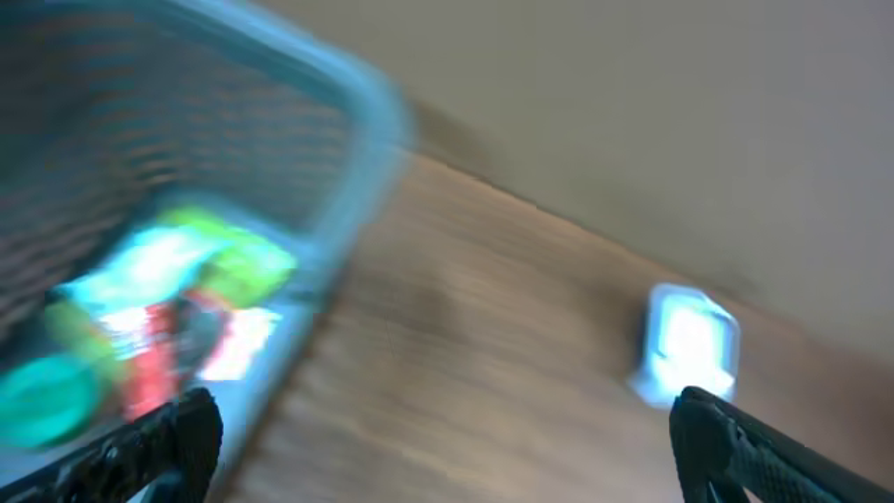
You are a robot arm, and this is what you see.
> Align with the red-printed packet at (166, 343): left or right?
Left, judging by the image.
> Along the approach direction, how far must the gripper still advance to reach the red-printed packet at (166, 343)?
27 centimeters ahead.
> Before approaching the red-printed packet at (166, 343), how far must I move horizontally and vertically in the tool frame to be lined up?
Move the gripper 27 centimeters to the left and 19 centimeters down.
